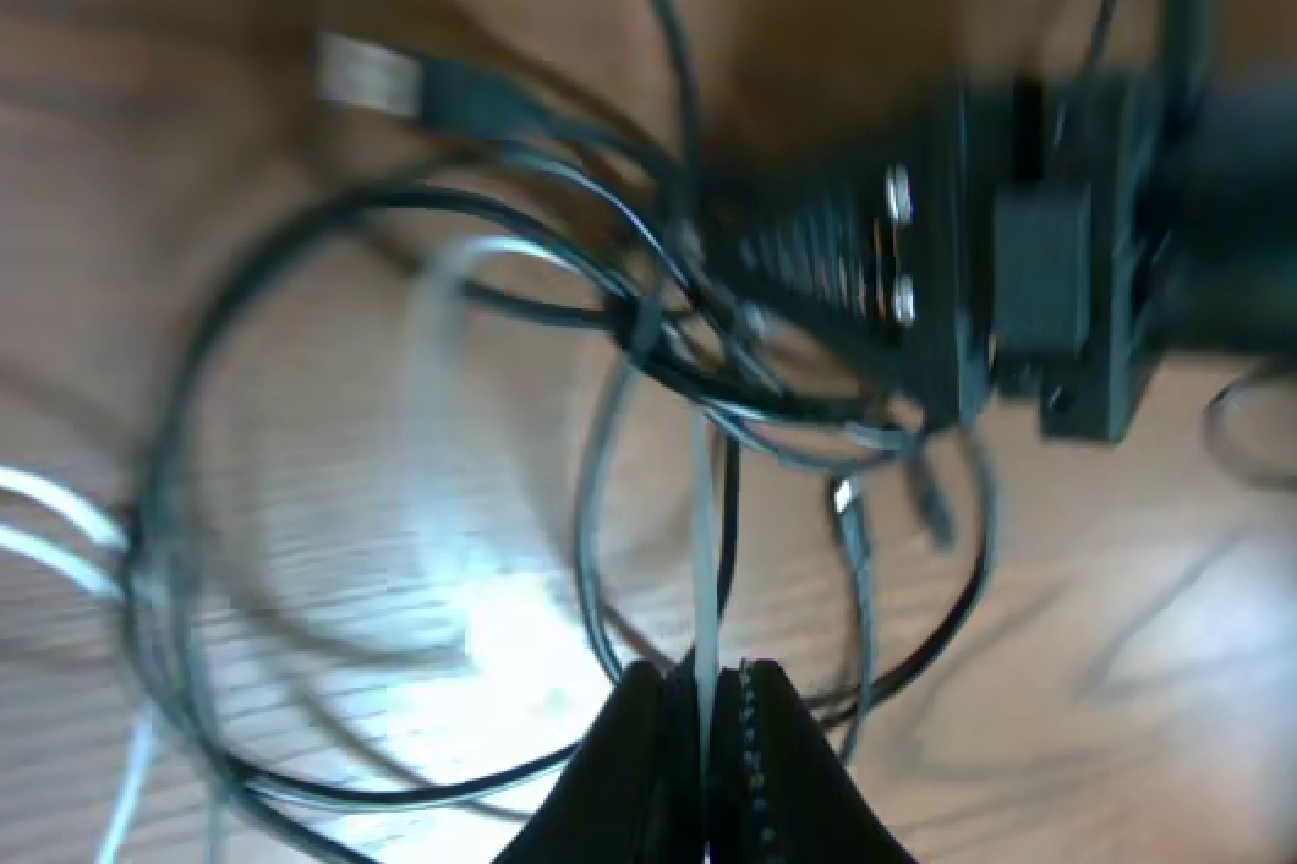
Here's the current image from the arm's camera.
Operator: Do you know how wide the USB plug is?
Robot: Roughly 16 millimeters.
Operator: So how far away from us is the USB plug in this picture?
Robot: Roughly 193 millimeters.
